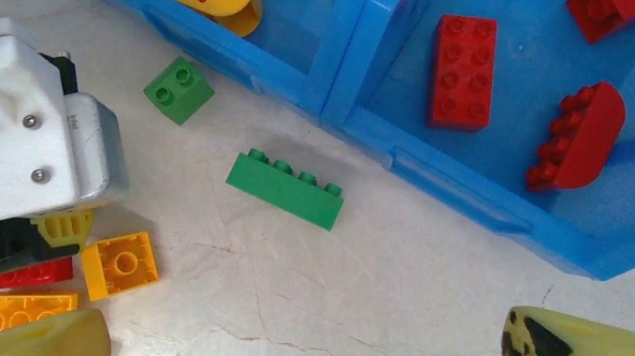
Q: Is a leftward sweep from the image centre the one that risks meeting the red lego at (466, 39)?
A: no
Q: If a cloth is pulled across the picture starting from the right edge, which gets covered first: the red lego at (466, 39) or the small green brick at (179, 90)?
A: the red lego
